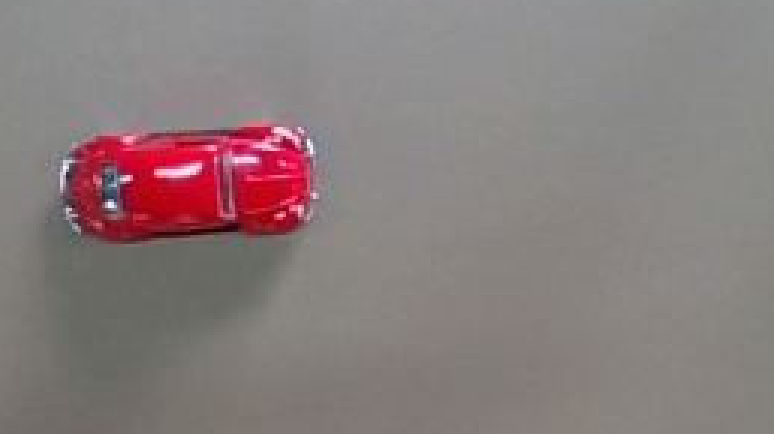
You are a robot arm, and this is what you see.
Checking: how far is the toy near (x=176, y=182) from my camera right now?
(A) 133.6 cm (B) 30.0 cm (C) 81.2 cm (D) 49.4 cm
(D) 49.4 cm
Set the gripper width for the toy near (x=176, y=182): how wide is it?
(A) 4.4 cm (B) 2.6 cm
(A) 4.4 cm
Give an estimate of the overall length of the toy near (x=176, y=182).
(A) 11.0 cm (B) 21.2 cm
(A) 11.0 cm
